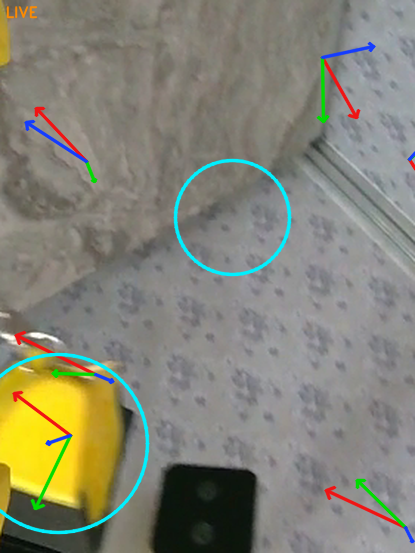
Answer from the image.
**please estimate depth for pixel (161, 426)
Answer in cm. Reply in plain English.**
The depth is 73.2 cm.

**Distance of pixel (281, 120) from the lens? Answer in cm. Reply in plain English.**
Around 76.2 cm.

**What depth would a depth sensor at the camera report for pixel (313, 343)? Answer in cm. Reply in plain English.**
I'd estimate 77.7 cm.

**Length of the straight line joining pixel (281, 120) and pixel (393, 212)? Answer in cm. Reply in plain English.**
approx 21.5 cm

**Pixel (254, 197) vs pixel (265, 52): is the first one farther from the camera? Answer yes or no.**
Yes

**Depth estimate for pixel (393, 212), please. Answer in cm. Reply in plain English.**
It's 83.1 cm away.

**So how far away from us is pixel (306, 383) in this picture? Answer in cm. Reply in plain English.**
75.2 cm or so.

